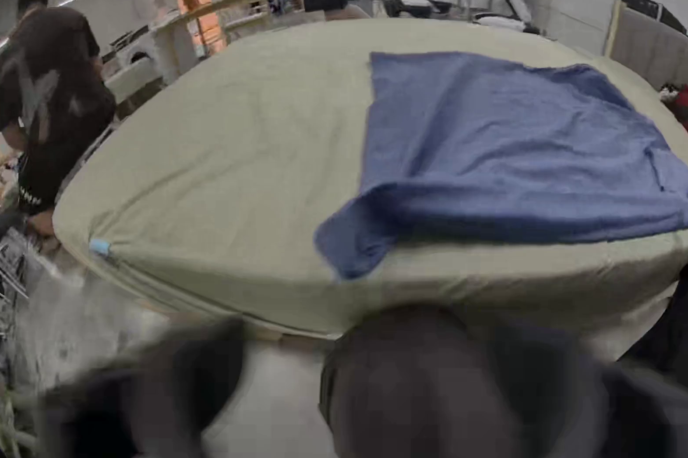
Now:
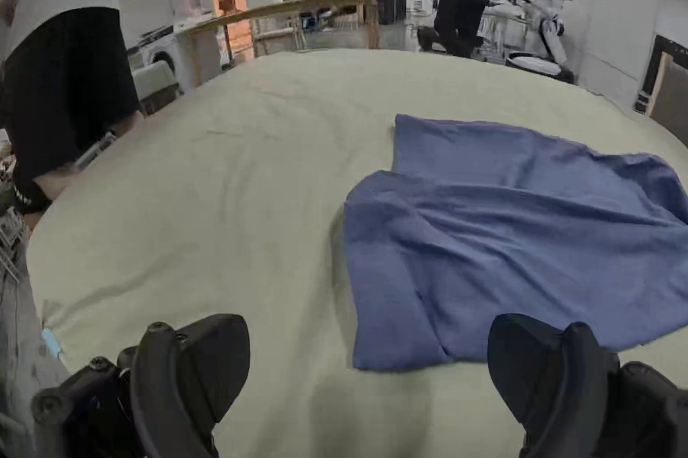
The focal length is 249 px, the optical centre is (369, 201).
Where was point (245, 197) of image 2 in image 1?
[273, 103]
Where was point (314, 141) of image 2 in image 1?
[314, 73]
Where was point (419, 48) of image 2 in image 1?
[387, 16]
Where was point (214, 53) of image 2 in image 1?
[189, 47]
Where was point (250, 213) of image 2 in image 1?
[279, 108]
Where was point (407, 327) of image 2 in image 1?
[393, 132]
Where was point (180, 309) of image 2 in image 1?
[237, 159]
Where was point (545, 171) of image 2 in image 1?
[484, 74]
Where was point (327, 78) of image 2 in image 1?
[311, 41]
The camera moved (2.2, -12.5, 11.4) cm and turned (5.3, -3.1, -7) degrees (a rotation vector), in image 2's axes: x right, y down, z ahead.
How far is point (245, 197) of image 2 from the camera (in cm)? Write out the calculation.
Match in image 1: (273, 103)
Lens distortion: too large to triangulate
Estimated depth ≈ 24.0 cm
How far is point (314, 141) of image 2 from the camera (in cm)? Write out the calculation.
Match in image 1: (314, 73)
Lens distortion: too large to triangulate
Estimated depth ≈ 31.9 cm
